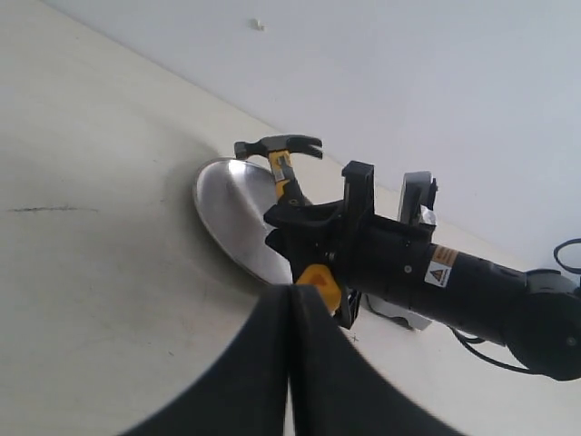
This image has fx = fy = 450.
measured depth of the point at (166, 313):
341mm
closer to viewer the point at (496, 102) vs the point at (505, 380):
the point at (505, 380)
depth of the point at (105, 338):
299mm
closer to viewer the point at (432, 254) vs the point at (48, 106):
the point at (432, 254)
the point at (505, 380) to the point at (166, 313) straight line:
468mm
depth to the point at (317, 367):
78mm
